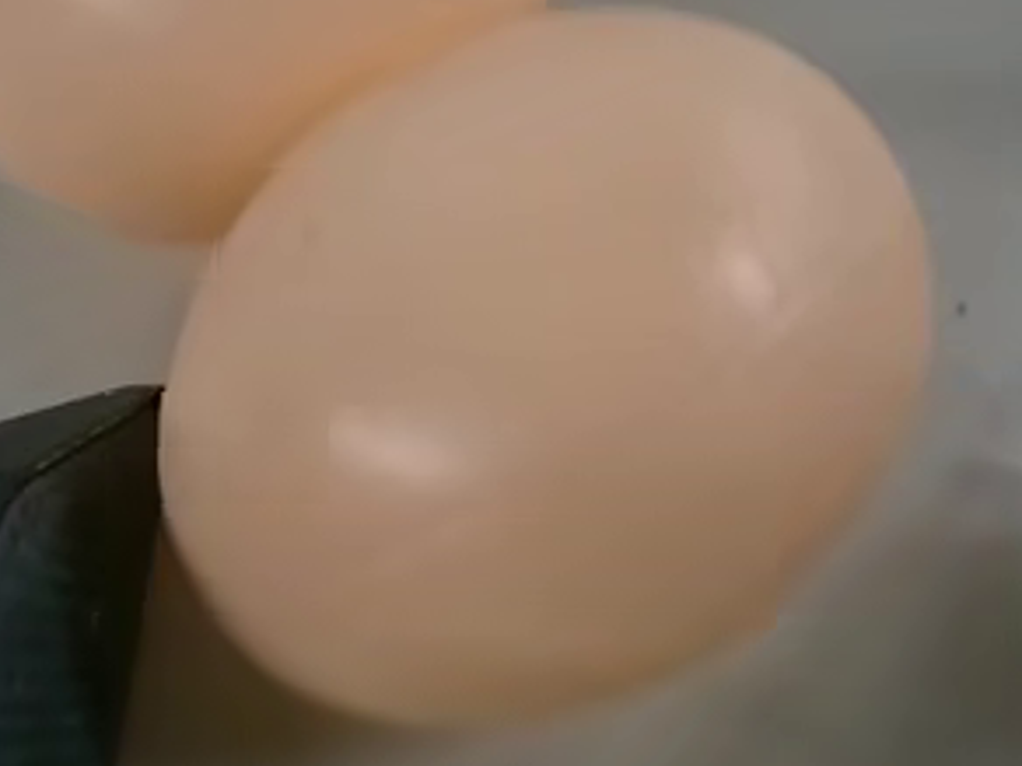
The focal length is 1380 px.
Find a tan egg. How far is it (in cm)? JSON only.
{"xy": [547, 369], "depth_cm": 7.0}
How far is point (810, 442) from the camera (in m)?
0.07
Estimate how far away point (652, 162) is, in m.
0.07
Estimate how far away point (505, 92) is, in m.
0.08
